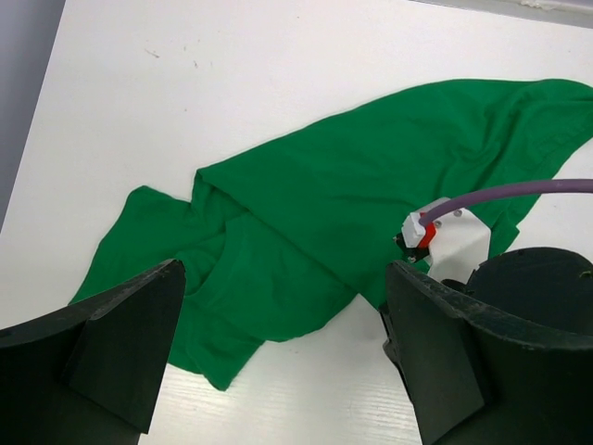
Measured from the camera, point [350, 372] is 15.6 inches away.
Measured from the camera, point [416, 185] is 16.6 inches away.
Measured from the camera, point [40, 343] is 2.7 inches away.
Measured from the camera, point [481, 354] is 2.9 inches away.
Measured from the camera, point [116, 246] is 16.2 inches away.
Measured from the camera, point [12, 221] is 16.5 inches away.
